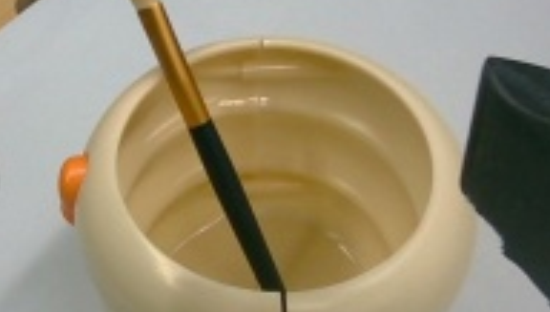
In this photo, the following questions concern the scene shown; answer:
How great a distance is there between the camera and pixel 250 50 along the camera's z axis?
0.189m

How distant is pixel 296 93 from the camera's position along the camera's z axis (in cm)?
19.9

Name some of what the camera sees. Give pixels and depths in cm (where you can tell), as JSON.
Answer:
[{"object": "small orange knob", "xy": [73, 187], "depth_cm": 15.8}, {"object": "cream ribbed pot", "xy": [276, 247]}, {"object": "brush", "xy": [204, 141], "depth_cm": 17.1}]

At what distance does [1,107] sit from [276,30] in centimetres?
14.9

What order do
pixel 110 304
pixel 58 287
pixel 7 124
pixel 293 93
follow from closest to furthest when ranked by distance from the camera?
1. pixel 110 304
2. pixel 293 93
3. pixel 58 287
4. pixel 7 124

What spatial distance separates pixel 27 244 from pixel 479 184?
0.659 ft

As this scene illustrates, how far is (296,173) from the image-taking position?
0.225 m

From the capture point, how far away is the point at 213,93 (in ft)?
0.647

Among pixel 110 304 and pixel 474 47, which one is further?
pixel 474 47

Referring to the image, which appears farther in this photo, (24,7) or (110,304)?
(24,7)

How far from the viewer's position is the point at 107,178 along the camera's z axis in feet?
0.493

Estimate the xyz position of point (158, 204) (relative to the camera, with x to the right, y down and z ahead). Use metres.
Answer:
(-0.041, 0.017, 0.215)

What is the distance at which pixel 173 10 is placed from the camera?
343 mm

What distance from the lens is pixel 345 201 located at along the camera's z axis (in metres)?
0.229

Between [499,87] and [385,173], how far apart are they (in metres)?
0.110

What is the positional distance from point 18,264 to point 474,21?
0.258m

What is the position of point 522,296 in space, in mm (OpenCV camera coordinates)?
(90, 51, 247)

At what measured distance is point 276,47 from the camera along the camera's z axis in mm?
189
